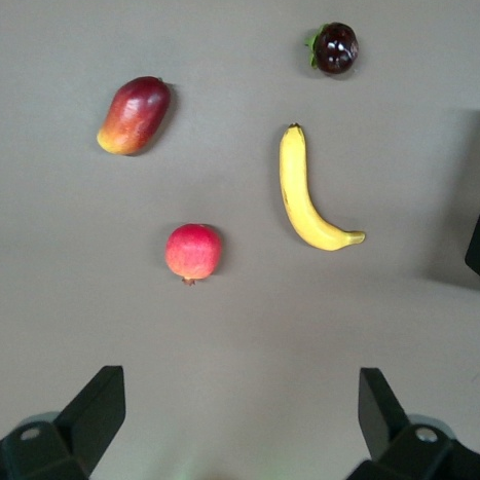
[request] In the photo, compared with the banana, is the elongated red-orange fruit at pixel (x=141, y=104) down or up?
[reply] up
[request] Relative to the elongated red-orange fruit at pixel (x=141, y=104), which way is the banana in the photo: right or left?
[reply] right
